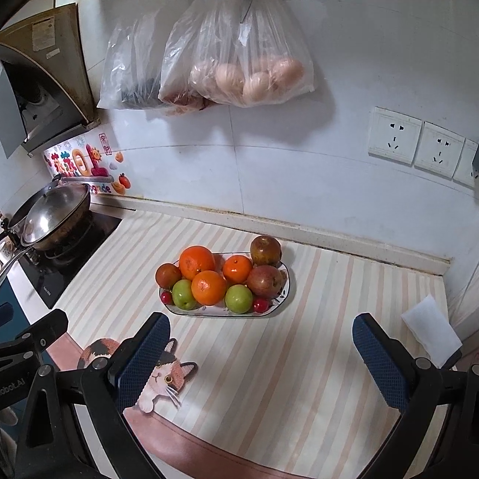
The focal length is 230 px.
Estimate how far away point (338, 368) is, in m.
0.343
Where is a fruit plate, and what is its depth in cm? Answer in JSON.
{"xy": [220, 310], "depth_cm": 43.1}
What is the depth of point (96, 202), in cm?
79.6
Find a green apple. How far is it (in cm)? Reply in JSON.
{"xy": [238, 296], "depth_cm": 39.2}
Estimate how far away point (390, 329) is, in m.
0.379
